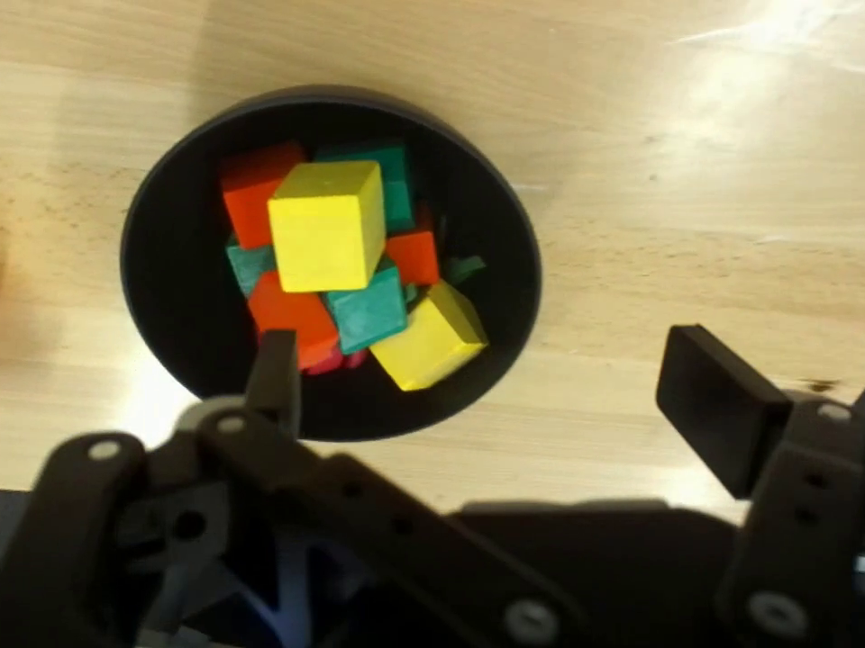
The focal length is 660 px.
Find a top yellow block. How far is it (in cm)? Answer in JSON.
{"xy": [325, 238], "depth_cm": 23.3}
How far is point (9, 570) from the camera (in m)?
0.080
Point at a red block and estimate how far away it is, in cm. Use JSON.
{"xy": [254, 198], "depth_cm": 25.7}
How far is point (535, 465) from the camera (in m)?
0.429
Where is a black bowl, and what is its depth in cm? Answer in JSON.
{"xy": [503, 296], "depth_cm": 28.3}
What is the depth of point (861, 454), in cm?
10.5
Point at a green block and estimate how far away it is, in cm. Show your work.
Location: (368, 311)
Edge pixels: (335, 323), (403, 290)
Size in the image = √((403 - 335)² + (323 - 290)²) = 76 px
Physical size ≈ 3.0 cm
Depth = focal length × physical size / size in the image = 660 × 3.0 / 76 = 26.1 cm
